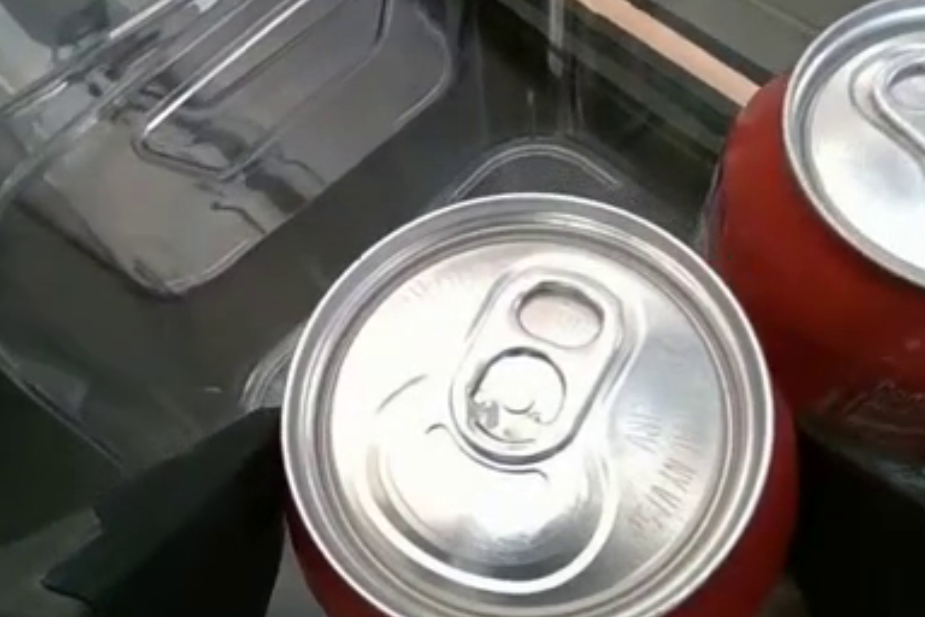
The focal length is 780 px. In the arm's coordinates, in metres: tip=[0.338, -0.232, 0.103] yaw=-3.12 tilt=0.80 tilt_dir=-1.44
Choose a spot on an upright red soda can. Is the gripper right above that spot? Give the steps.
Upright red soda can: at (528, 418)
Where the gripper would land: (524, 444)
Gap right in the picture ≈ 0.001 m
Gap up in the picture ≈ -0.005 m (as if seen from straight overhead; perspective puts the point's pixel above the landing spot)
Picture right, in the arm's axes = (cos(yaw), sin(yaw)) = (cos(-3.12), sin(-3.12)) = (-1.000, -0.022)
Picture up, in the arm's axes = (-sin(yaw), cos(yaw)) = (0.022, -1.000)
Move = gap right × picture right + gap up × picture up = 0.001 × (-1.000, -0.022) + (-0.005) × (0.022, -1.000) = (-0.001, 0.005) m
Goal = tip + move = (0.338, -0.232) + (-0.001, 0.005) = (0.337, -0.227) m
Length of the move = √((-0.001)² + 0.005²) = 0.005 m
Lined up (within 0.02 m)? 0.005 < 0.02, so yes
